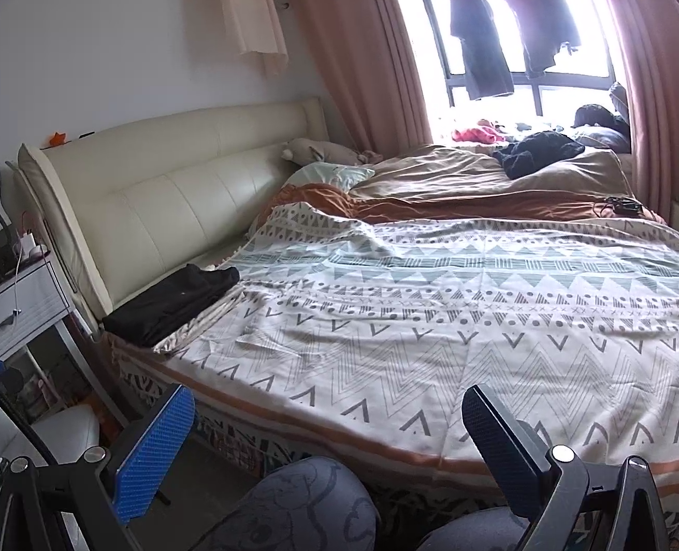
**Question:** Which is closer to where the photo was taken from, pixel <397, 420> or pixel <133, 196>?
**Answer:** Looks like pixel <397, 420>.

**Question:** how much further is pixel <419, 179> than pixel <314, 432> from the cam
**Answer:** I'd say 1.097 m.

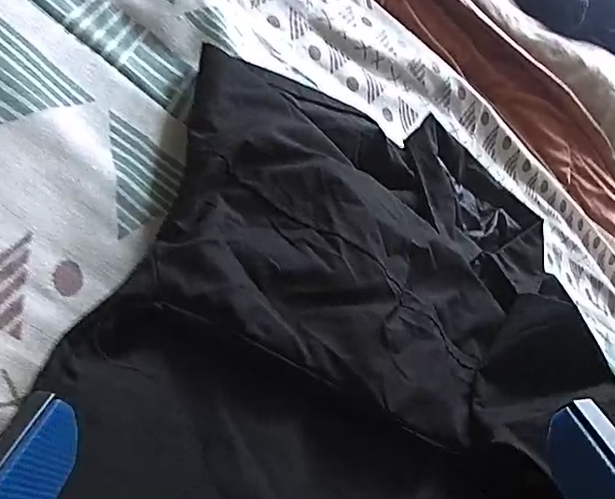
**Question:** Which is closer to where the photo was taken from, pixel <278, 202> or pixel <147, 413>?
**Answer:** Looks like pixel <147, 413>.

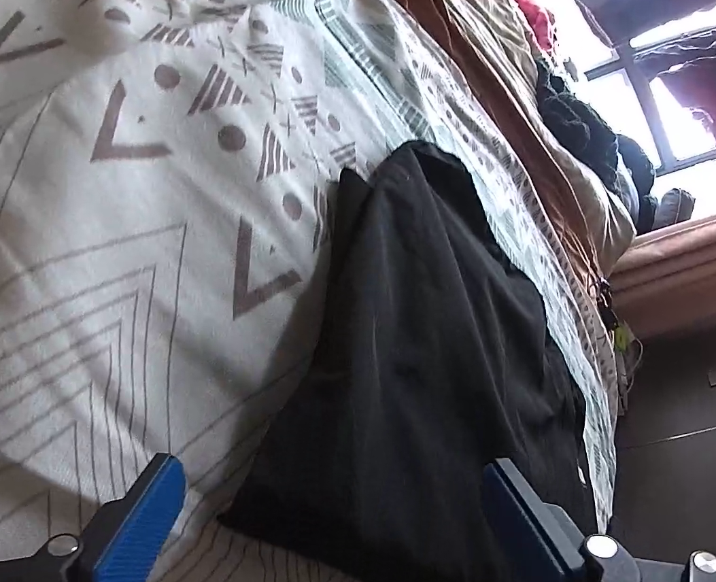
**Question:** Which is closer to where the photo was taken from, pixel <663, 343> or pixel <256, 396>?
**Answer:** Looks like pixel <256, 396>.

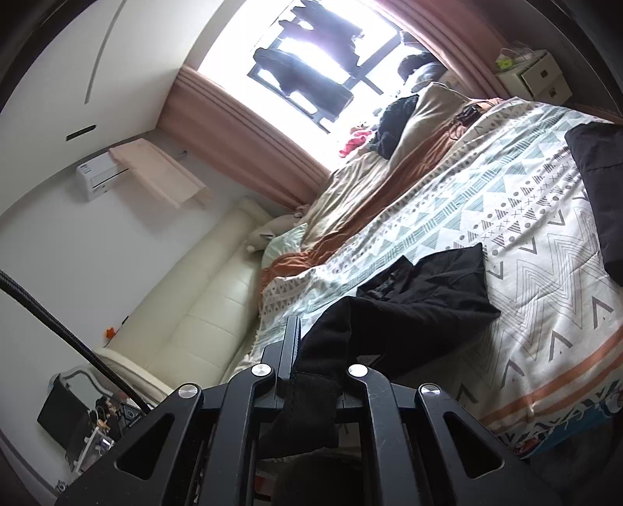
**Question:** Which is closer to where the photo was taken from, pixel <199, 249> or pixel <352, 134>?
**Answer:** Looks like pixel <199, 249>.

